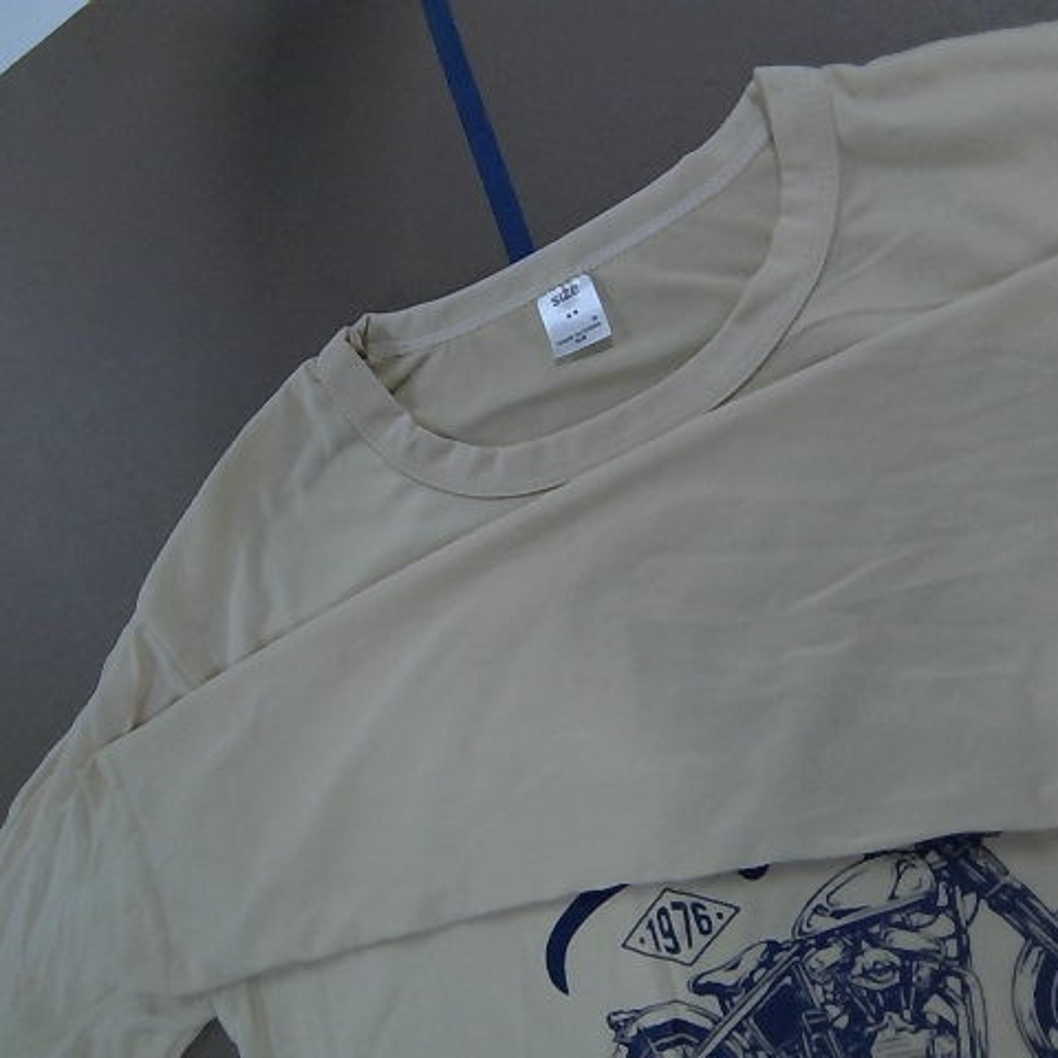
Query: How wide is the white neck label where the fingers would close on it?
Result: 2.0 cm or so.
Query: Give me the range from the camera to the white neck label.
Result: Around 34.2 cm.
